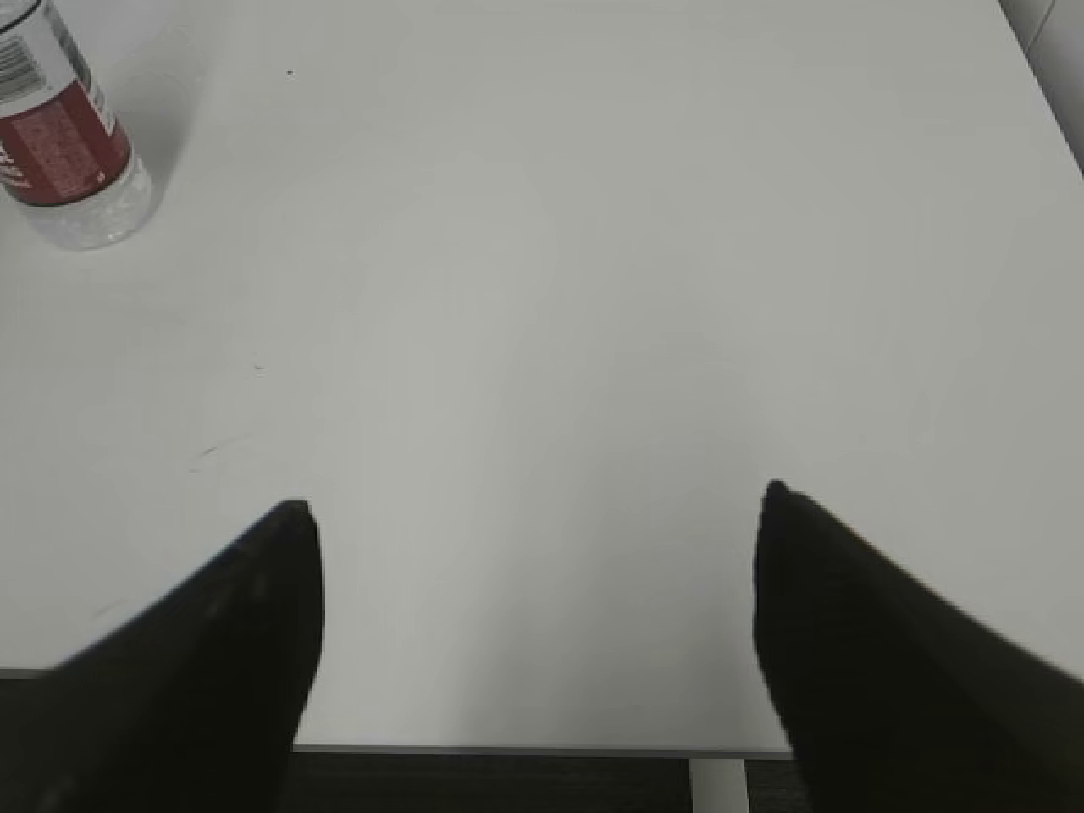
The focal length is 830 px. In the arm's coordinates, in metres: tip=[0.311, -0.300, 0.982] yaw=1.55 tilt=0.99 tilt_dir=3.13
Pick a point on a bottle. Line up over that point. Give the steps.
Bottle: at (66, 144)
Spot straight below the gripper: (538, 756)
Gap right in the image ≈ -0.212 m
Gap up in the image ≈ 0.252 m
Image right, in the arm's axes = (cos(yaw), sin(yaw)) = (cos(1.55), sin(1.55)) = (0.021, 1.000)
Image up, in the arm's axes = (-sin(yaw), cos(yaw)) = (-1.000, 0.021)
Move = gap right · image right + gap up · image up = -0.212 · (0.021, 1.000) + 0.252 · (-1.000, 0.021) = (-0.256, -0.207) m
Goal = tip + move = (0.311, -0.300) + (-0.256, -0.207) = (0.055, -0.507) m
Distance to move = √((-0.256)² + (-0.207)²) = 0.329 m
Already lined up (within 0.02 m)? 0.329 ≥ 0.02, so no
